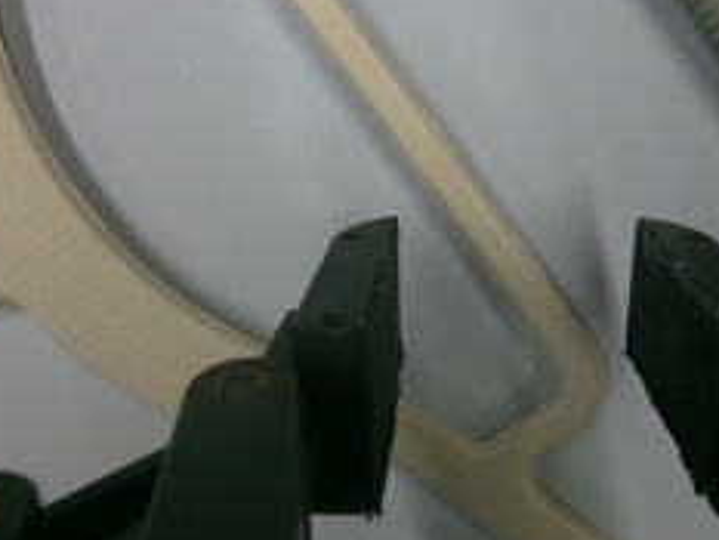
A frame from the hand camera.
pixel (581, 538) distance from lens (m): 0.114
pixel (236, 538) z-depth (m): 0.051
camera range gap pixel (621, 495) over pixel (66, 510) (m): 0.050
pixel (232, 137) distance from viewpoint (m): 0.115
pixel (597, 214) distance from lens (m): 0.110
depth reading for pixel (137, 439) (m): 0.123
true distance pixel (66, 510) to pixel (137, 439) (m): 0.061
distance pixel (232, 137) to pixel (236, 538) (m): 0.077
